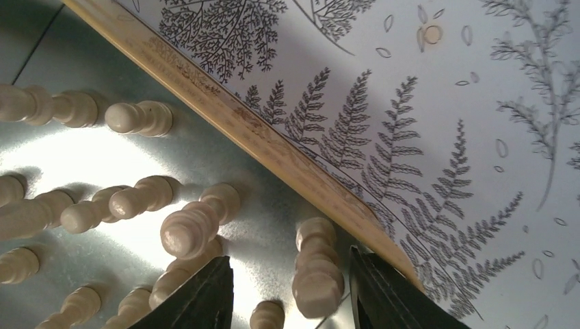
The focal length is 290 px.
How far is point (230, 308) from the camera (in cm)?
9.2
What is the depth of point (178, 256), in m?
0.090
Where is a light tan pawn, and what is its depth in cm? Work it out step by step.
Position in the image: (18, 260)
Edge pixels: (19, 247), (19, 282)
Apparent size = 282 − 247 = 35 px
True size ≈ 1.6 cm
Distance from the camera = focal length × true size / apparent size = 290 × 1.6 / 35 = 13.3 cm
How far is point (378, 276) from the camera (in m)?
0.075
